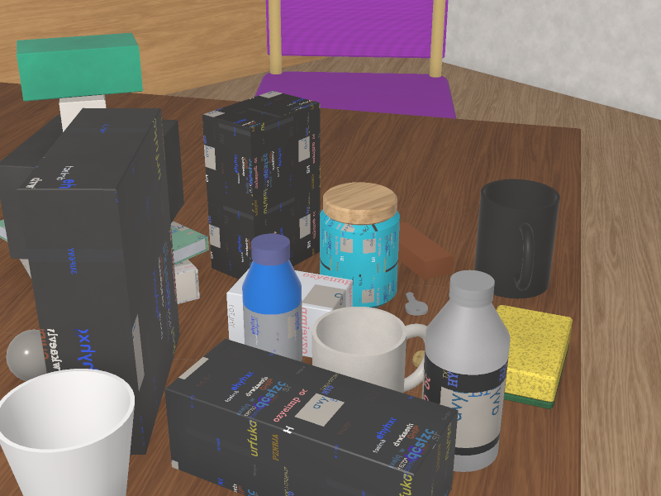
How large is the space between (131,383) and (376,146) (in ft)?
2.270

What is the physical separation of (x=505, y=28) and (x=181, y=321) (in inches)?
123.44

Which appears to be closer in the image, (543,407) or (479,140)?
(543,407)

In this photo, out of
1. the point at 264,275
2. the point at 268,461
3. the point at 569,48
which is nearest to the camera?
the point at 268,461

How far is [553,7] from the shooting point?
350.0 centimetres

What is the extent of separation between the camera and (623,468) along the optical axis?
159.3 cm

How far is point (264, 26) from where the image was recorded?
3774mm

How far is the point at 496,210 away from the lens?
85.0 centimetres

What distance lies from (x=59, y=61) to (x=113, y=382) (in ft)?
1.055

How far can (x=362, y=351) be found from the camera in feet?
2.347

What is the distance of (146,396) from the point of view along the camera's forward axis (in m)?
0.672

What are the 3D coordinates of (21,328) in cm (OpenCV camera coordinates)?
(-28.3, 7.4, 82.8)

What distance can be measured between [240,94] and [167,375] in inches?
114.36

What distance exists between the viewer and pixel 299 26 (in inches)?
83.40

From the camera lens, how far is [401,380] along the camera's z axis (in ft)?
2.205

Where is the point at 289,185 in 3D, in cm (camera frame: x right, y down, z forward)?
(-4.0, -6.2, 89.4)

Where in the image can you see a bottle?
(273, 299)
